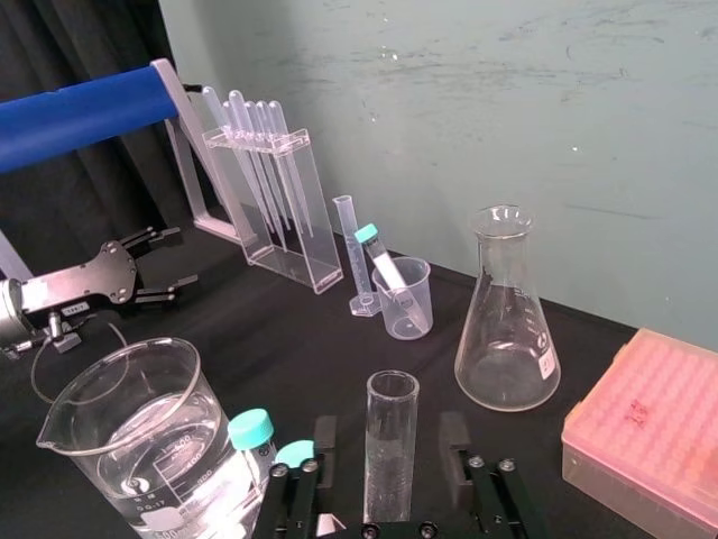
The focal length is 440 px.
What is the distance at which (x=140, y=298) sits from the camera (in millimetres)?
412

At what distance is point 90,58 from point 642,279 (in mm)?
1008

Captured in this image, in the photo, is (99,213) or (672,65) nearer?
(672,65)

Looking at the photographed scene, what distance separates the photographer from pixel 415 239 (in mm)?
966

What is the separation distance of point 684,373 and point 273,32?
100.3 cm

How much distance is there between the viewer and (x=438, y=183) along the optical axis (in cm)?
83.7

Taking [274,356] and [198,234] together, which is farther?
[198,234]

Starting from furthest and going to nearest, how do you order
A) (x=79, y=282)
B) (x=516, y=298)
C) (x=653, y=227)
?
(x=653, y=227) > (x=79, y=282) > (x=516, y=298)

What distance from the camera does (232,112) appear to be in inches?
20.26

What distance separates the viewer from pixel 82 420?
276 mm

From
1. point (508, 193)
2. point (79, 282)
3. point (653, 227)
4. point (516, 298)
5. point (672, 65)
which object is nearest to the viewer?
point (516, 298)

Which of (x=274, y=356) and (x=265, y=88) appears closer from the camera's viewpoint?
(x=274, y=356)

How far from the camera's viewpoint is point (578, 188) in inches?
25.31

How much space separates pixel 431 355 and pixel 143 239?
1.053 ft

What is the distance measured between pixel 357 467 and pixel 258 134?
1.211 ft

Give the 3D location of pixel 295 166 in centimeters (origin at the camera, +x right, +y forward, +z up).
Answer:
(-7.3, 47.6, 11.8)

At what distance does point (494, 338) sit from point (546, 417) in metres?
0.078

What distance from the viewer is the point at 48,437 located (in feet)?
0.825

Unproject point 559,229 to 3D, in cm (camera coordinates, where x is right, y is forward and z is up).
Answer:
(31.1, 69.9, 7.5)

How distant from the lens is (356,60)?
83.4 centimetres

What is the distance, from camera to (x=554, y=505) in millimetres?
284

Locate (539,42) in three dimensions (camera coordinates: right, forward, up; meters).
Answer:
(0.233, 0.582, 0.312)

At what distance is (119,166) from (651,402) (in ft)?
3.570
